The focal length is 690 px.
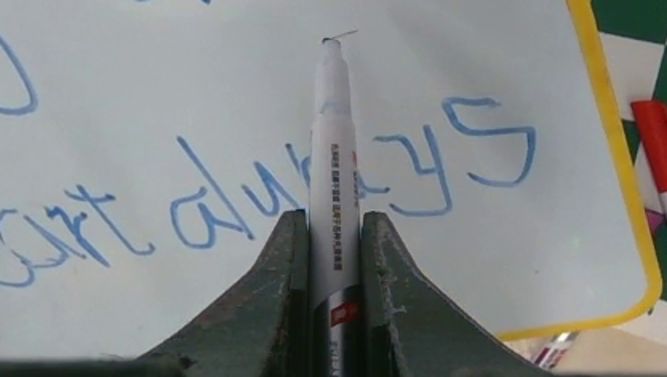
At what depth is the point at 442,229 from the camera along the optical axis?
255 millimetres

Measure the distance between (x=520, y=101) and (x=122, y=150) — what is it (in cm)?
14.9

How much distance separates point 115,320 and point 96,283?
26mm

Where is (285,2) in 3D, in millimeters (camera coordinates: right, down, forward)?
(-14, -56, 205)

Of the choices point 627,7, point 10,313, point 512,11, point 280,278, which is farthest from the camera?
point 10,313

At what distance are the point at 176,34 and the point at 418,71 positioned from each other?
79mm

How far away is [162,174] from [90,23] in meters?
0.067

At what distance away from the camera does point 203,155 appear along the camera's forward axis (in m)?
0.257

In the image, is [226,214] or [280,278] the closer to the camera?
[280,278]

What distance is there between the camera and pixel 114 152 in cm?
26.8

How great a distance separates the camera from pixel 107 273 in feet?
1.067

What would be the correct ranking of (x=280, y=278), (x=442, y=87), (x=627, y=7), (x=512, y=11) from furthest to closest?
1. (x=627, y=7)
2. (x=442, y=87)
3. (x=512, y=11)
4. (x=280, y=278)

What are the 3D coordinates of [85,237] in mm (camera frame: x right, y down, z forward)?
(-108, 21, 310)

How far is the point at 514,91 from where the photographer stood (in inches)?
8.34

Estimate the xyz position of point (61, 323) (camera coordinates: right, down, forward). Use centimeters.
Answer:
(-13.6, 6.7, 35.9)

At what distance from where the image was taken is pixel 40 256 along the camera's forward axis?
0.326 m

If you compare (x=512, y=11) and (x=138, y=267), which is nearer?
(x=512, y=11)

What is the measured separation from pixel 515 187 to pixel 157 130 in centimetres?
13.0

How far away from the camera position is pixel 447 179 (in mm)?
240

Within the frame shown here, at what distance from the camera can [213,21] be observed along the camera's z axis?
8.46 inches

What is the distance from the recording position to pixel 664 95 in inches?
11.93

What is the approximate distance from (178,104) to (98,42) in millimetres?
33

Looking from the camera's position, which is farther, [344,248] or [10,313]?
[10,313]
